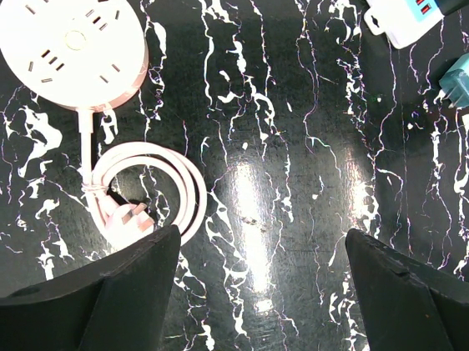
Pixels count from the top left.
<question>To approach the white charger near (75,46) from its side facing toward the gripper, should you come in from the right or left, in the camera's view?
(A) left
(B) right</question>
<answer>B</answer>
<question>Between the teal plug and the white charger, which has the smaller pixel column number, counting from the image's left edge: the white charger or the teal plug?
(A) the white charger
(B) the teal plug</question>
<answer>A</answer>
